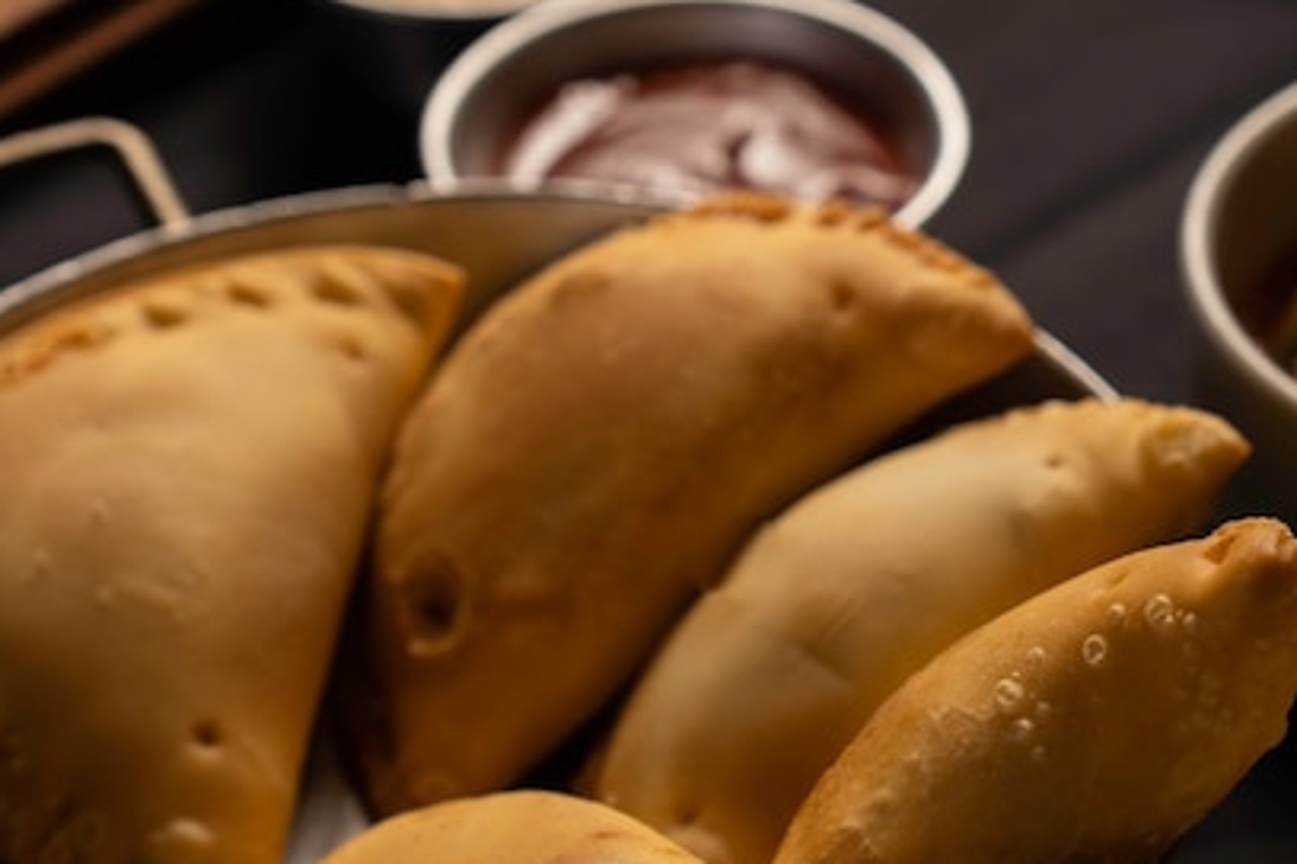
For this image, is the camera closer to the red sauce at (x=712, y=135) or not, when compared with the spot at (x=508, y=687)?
No
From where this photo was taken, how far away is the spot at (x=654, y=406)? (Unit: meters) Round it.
Looks like 0.57 meters.
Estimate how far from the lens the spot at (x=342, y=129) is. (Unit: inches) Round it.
Estimated at 30 inches.
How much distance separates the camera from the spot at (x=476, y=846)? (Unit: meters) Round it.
Roughly 0.52 meters.
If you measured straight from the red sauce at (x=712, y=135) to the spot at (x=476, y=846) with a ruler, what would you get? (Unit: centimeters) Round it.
Roughly 24 centimeters in a straight line.
